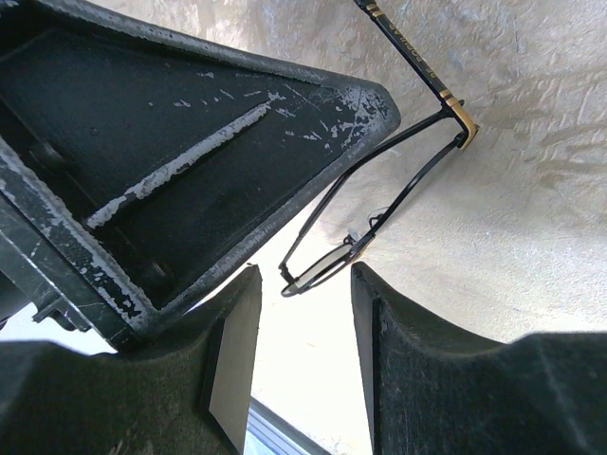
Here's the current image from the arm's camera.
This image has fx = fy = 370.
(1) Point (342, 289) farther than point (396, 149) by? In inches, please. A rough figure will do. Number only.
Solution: 3
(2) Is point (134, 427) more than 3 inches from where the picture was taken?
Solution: No.
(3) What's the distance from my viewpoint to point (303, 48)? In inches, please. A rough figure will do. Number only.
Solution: 7
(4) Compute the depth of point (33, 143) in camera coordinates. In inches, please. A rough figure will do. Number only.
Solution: 3
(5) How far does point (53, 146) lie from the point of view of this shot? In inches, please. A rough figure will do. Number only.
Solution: 3
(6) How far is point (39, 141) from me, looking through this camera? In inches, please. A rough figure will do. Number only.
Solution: 3
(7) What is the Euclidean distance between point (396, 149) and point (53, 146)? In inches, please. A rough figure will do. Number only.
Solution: 5
